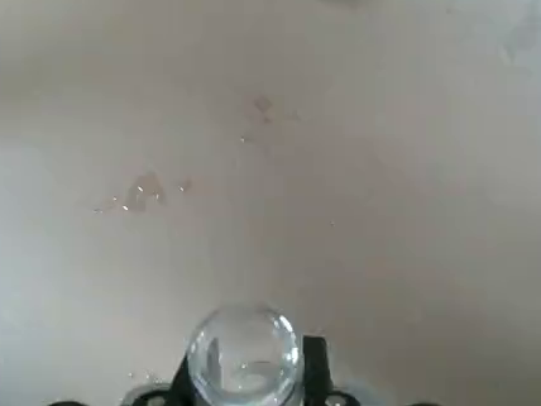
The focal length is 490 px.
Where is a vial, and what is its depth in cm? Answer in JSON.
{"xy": [243, 357], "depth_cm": 12.4}
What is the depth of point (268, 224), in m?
0.324
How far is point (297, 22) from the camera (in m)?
0.333
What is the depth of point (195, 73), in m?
0.340
